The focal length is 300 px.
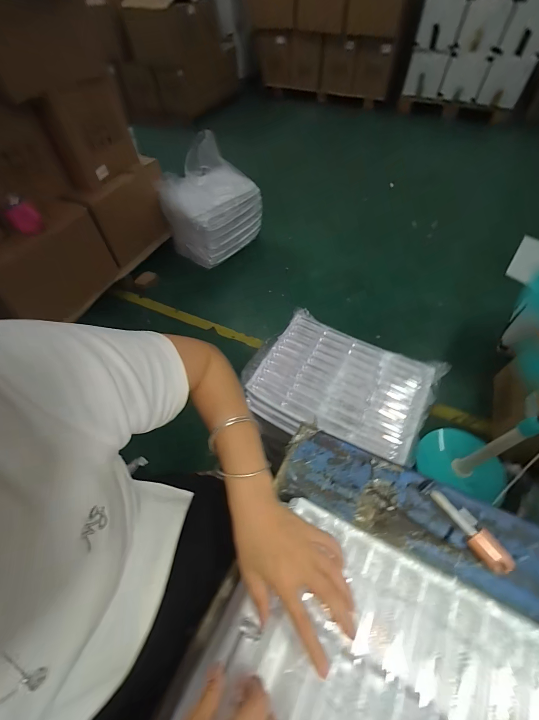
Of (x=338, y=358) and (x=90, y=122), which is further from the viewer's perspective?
(x=90, y=122)

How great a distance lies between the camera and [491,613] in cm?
29.0

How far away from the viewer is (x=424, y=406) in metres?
0.72

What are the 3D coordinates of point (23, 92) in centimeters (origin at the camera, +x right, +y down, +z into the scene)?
(-77.5, -84.1, 95.9)

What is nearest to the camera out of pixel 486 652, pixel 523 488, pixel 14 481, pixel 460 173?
pixel 14 481

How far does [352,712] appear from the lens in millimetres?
262

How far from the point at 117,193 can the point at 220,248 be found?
0.51 m

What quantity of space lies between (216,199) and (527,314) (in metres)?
1.43

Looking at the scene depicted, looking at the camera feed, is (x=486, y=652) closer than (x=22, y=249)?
Yes

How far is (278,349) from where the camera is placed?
84.1 cm

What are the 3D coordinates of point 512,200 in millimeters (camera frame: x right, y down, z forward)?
(1489, -971, 1832)

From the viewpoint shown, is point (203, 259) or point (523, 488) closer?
point (523, 488)

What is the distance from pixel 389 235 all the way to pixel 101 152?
5.181 ft

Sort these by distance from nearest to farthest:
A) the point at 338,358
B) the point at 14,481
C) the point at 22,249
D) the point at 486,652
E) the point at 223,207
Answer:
1. the point at 14,481
2. the point at 486,652
3. the point at 338,358
4. the point at 22,249
5. the point at 223,207

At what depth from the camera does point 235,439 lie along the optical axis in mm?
335

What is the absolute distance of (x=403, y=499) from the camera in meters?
0.42

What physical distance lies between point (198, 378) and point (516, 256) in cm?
145.1

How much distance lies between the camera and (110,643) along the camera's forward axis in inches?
11.52

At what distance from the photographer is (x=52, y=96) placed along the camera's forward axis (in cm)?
99.6

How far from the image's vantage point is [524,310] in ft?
3.94

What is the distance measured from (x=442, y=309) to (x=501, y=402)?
587 mm

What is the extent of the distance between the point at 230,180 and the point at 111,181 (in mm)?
554

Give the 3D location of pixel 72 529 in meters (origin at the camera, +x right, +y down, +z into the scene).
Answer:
(-0.121, 0.104, 0.185)
